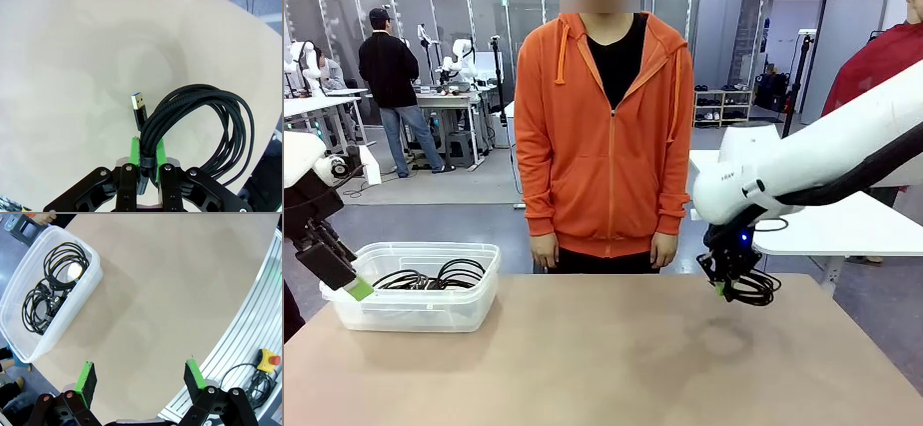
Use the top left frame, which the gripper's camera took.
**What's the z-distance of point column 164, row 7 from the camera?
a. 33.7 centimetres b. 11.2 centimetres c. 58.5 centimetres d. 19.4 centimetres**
d. 19.4 centimetres

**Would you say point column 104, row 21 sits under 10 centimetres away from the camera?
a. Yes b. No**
b. No

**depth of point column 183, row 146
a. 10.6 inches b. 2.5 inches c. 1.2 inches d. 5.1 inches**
a. 10.6 inches

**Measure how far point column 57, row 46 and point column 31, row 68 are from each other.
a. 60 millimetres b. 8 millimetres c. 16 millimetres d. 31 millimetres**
a. 60 millimetres

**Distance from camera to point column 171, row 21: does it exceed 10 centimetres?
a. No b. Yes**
b. Yes

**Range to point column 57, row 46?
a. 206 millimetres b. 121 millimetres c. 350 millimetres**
a. 206 millimetres

